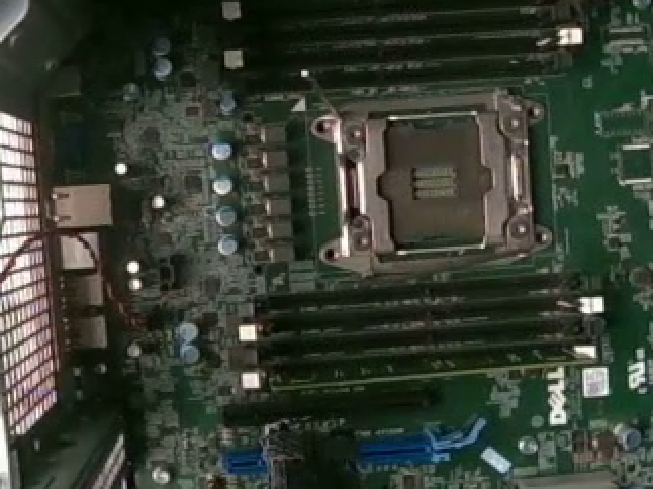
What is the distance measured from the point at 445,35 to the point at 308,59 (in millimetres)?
61

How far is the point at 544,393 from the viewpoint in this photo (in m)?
0.366

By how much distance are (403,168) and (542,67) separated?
0.076 metres

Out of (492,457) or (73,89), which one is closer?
(73,89)

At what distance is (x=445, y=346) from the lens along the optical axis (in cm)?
35.7

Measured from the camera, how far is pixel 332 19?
0.344 metres

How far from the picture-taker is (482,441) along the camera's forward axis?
0.364 meters

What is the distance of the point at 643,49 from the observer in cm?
36.1

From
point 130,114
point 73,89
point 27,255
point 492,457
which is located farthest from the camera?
point 492,457

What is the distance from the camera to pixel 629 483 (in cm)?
37.2

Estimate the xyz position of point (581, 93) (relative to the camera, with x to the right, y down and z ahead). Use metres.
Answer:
(0.112, -0.067, 0.359)

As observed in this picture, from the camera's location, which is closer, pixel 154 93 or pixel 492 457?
pixel 154 93

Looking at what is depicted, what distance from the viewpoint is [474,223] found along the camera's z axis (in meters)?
0.355

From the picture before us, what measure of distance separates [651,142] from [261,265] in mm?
182

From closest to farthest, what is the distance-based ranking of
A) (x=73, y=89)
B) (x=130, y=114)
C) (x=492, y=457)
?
(x=73, y=89), (x=130, y=114), (x=492, y=457)

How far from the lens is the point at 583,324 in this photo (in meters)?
0.353

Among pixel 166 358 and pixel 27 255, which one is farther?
pixel 166 358

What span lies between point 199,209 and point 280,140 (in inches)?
1.82

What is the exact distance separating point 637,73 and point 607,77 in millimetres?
14

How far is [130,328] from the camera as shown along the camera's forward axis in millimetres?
342

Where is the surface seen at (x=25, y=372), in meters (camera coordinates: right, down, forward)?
(-0.104, 0.045, 0.270)

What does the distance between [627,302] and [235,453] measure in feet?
0.615

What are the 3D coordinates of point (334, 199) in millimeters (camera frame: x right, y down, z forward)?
(3, -20, 351)
